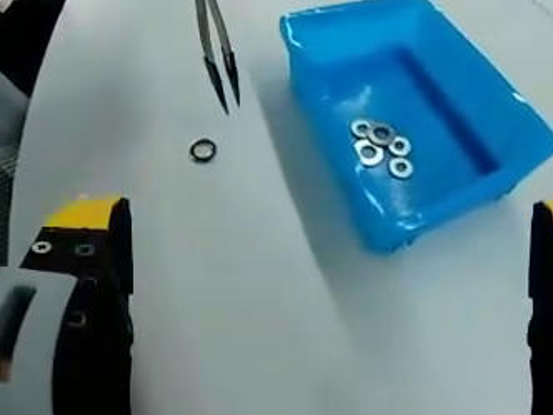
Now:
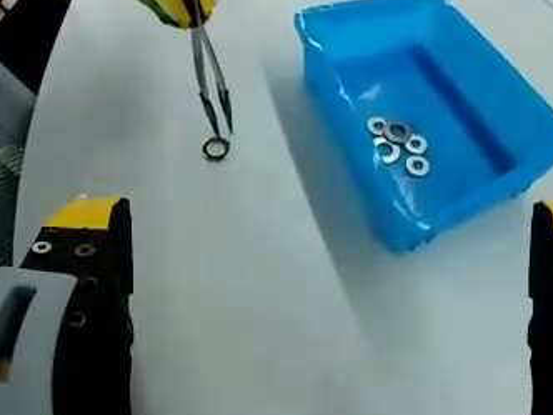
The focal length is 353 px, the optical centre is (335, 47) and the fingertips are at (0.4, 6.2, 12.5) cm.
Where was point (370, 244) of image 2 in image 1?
[354, 245]
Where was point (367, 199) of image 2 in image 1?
[350, 200]
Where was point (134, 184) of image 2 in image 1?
[127, 186]
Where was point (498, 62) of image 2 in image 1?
[482, 64]
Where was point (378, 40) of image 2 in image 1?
[364, 44]
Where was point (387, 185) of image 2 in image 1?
[369, 187]
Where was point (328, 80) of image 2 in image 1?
[314, 84]
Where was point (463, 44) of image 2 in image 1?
[448, 46]
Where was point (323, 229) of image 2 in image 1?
[309, 230]
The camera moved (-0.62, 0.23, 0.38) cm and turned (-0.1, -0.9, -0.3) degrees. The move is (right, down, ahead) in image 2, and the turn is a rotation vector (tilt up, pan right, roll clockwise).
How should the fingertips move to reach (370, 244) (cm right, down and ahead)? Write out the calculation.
In image 1: (354, 245)
Lens distortion: too large to triangulate
Depth by eye ~ 17.0 cm
Right of the camera ~ 1.9 cm
Down from the camera ~ 10.7 cm
Offset = (right, down, depth) - fingertips = (1.9, 10.7, 17.0) - (0.4, 6.2, 12.5) = (1.5, 4.5, 4.5) cm
Between the fingers? no
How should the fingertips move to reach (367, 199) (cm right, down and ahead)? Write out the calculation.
In image 1: (350, 200)
Lens distortion: too large to triangulate
Depth by eye ~ 18.3 cm
Right of the camera ~ 1.8 cm
Down from the camera ~ 8.4 cm
Offset = (right, down, depth) - fingertips = (1.8, 8.4, 18.3) - (0.4, 6.2, 12.5) = (1.4, 2.2, 5.8) cm
Between the fingers? no
